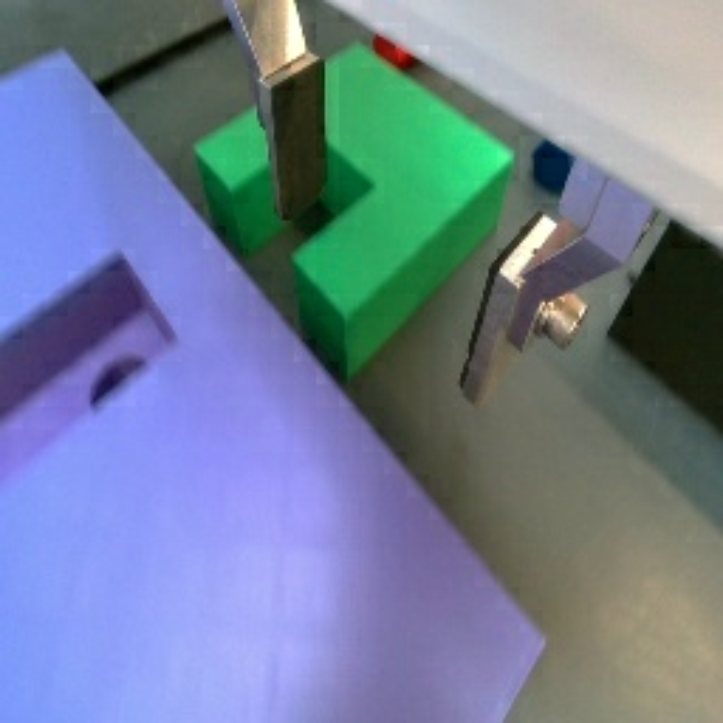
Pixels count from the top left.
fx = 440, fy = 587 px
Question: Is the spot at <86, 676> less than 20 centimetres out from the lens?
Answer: Yes.

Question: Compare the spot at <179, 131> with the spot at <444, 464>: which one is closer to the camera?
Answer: The spot at <444, 464>.

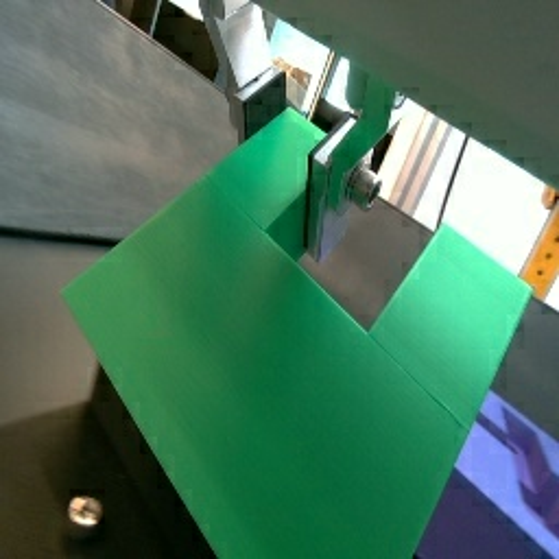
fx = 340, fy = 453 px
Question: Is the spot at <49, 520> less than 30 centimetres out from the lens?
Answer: Yes.

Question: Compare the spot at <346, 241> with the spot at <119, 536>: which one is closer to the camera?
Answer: The spot at <119, 536>.

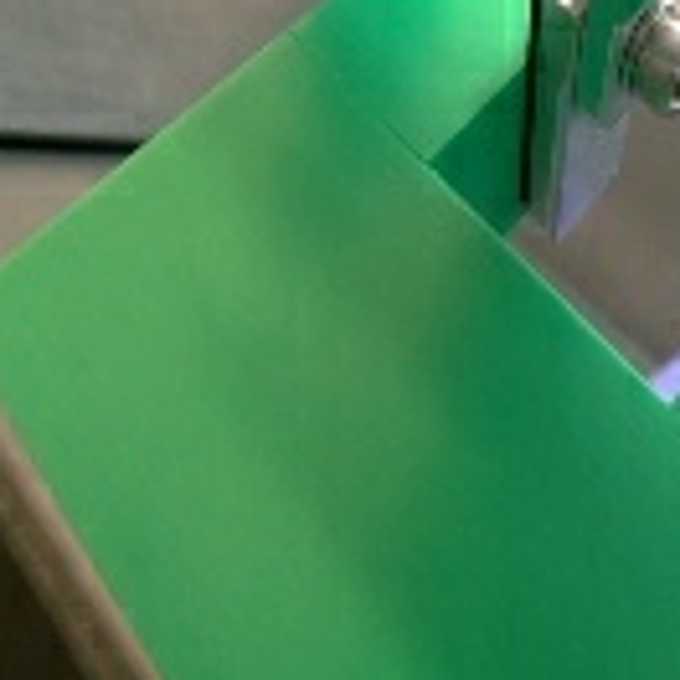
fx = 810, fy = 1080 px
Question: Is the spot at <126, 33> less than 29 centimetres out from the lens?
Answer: No.

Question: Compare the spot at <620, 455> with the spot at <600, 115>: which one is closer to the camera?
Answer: The spot at <620, 455>.

